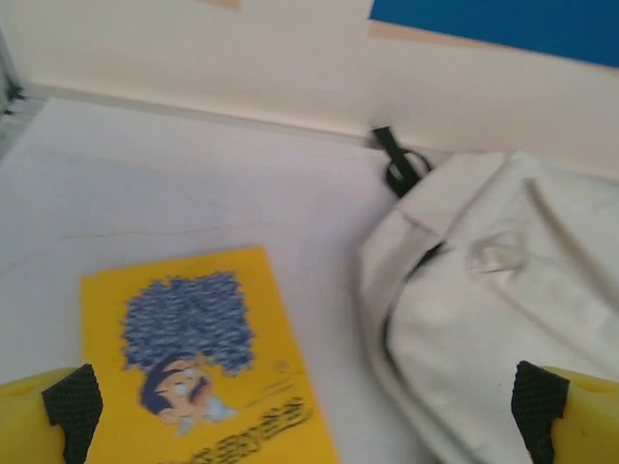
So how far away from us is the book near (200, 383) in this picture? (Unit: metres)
0.277 metres.
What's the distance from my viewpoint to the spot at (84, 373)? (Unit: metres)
0.089 metres.
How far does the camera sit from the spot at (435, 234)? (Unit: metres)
0.383 metres.
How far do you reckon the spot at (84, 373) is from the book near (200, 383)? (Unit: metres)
0.201 metres.
